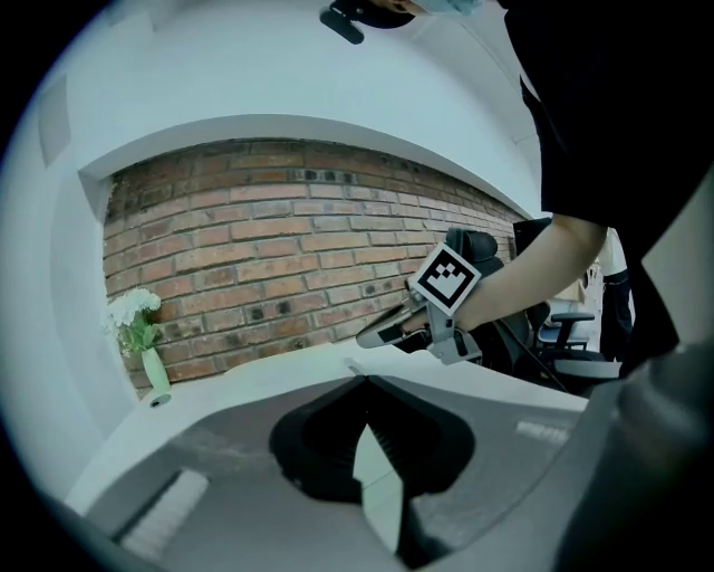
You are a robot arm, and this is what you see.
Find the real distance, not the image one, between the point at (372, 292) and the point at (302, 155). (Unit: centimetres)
About 53.0 centimetres, straight-line.
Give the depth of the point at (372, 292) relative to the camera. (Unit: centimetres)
Estimated at 58.9 centimetres.
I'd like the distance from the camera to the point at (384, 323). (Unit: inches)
9.2 inches from the camera.
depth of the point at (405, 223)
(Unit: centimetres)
Somewhere near 65.6 centimetres.
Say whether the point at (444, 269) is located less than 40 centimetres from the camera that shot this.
yes
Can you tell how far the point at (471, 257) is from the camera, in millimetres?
Around 599 millimetres.
